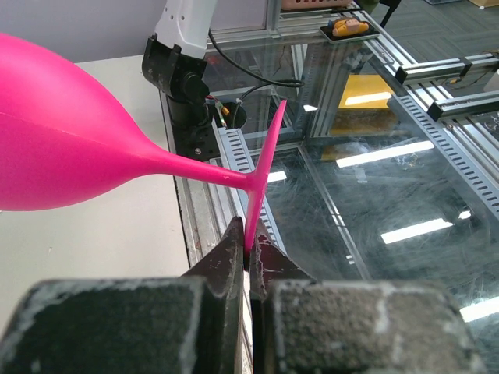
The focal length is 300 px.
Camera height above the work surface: 0.39 m
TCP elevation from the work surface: 0.26 m
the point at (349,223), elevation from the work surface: 0.00 m
